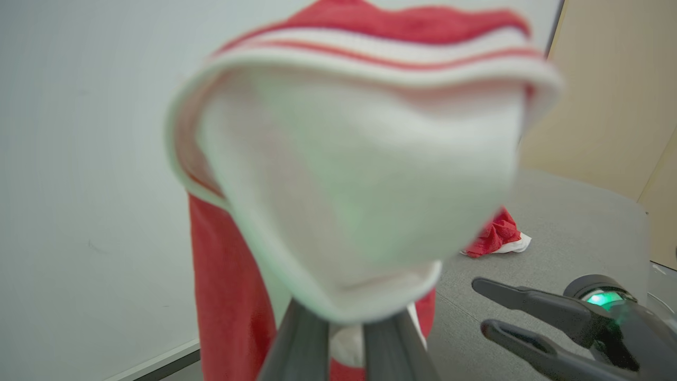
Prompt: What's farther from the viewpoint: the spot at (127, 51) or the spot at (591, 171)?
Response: the spot at (591, 171)

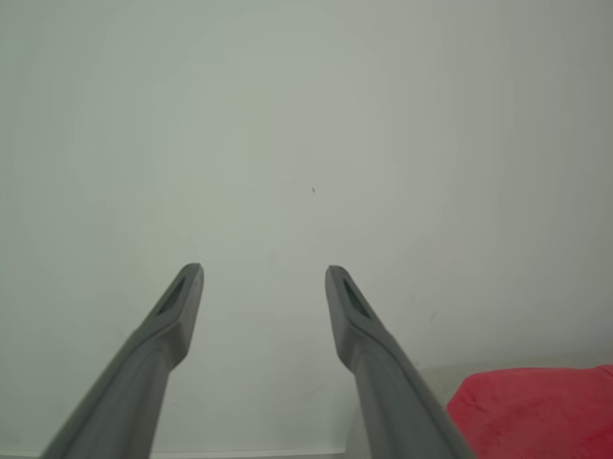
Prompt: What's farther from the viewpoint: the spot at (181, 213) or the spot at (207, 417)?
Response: the spot at (207, 417)

